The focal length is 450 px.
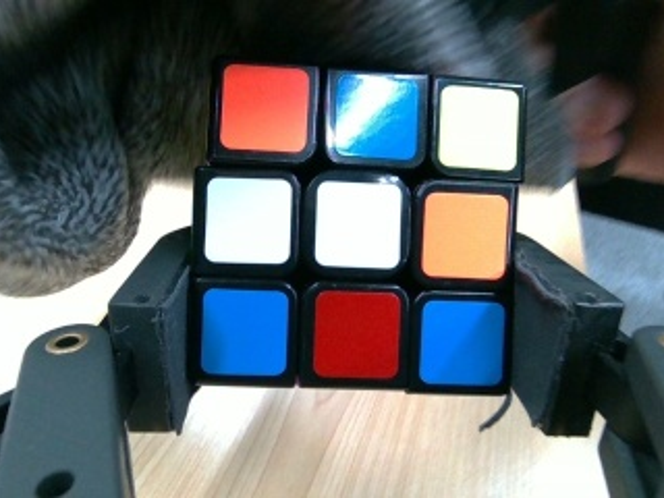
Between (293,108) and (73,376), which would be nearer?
(73,376)

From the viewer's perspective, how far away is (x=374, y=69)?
3.44 inches

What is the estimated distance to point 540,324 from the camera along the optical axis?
82 millimetres

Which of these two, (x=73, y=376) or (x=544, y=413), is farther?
(x=544, y=413)

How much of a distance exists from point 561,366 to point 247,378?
0.055 meters

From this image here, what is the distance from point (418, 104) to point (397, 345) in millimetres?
46

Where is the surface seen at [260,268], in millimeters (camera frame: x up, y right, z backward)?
(-4, -14, -85)

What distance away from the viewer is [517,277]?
3.56 inches

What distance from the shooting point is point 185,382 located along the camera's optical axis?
8.3 cm

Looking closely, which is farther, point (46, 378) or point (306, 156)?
point (306, 156)

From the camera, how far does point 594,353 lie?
7.7 cm

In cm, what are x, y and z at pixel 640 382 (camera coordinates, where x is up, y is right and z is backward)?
(-1.9, 4.3, -6.7)

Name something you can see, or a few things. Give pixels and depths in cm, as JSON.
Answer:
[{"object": "puzzle cube", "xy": [360, 235], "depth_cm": 8.7}]

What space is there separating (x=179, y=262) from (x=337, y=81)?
1.78 inches

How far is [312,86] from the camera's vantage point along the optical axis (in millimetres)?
83

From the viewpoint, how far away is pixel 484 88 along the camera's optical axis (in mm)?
89

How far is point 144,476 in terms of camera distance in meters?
0.175
